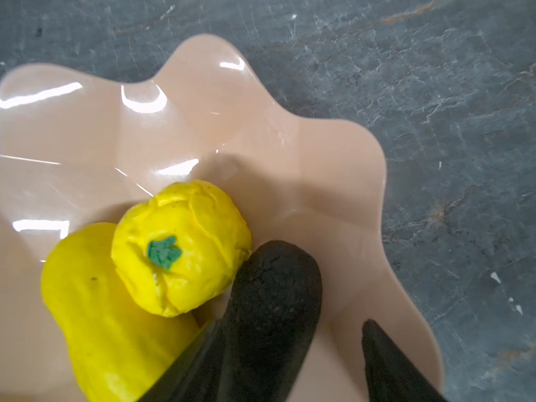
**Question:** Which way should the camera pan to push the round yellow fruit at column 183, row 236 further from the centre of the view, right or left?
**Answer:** right

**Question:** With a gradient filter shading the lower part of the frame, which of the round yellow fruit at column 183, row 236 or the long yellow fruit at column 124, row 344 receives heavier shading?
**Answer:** the long yellow fruit

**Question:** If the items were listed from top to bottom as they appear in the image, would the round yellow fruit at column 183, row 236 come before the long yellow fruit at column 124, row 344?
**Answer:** yes

